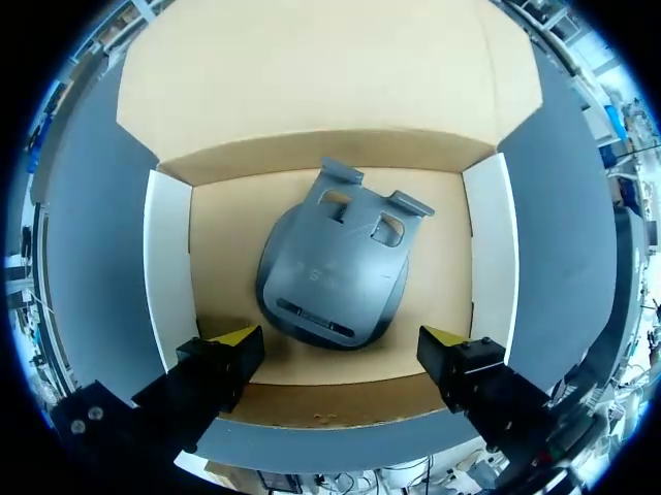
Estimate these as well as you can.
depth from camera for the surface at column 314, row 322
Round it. The surface at column 314, row 322 sits about 10 cm away.
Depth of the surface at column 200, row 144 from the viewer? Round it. I'd estimate 8 cm.
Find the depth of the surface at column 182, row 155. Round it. Estimated at 8 cm.
